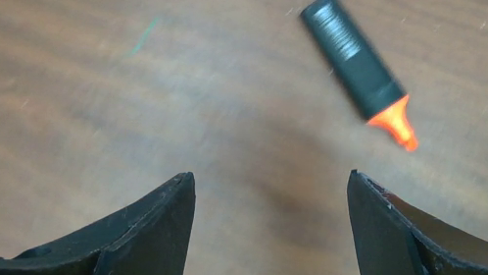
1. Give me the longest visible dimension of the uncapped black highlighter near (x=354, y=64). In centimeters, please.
10.1 centimeters.
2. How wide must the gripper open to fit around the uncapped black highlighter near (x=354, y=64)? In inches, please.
1.0 inches.
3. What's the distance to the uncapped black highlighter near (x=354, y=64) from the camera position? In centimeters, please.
21.5 centimeters.
